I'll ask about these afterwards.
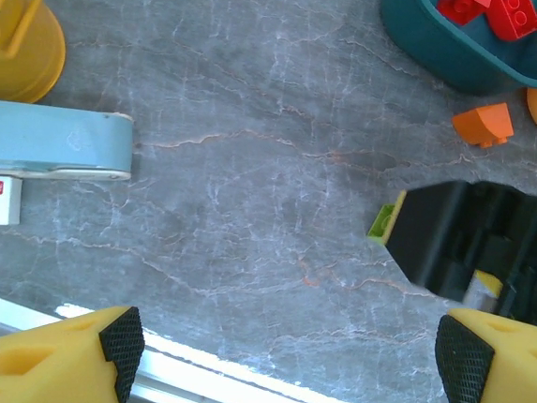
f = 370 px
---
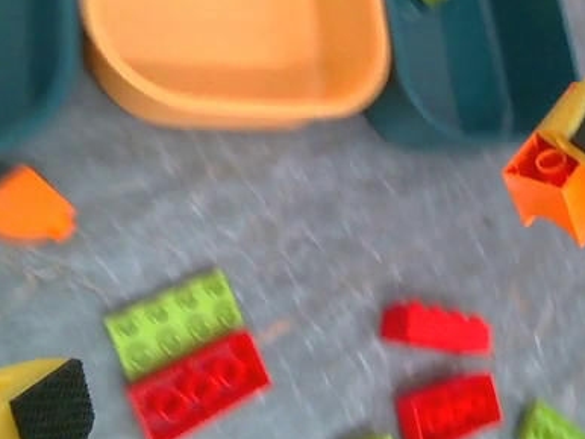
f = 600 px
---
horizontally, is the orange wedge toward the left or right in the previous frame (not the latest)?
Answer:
Right.
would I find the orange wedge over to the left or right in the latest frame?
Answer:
Left.
